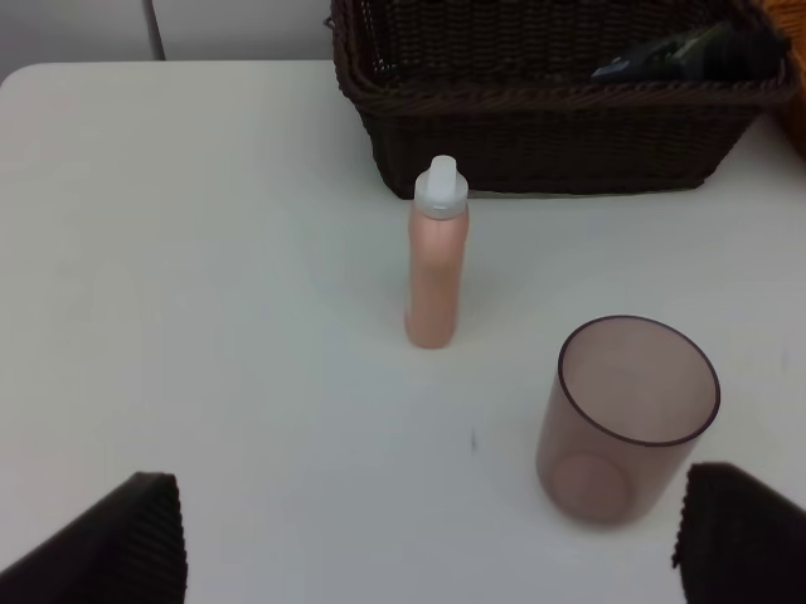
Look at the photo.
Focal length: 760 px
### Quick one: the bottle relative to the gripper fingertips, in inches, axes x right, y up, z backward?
(0.5, 2.2, -11.4)

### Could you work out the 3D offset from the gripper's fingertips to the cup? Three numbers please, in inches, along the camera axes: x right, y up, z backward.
(4.3, -1.1, -10.9)

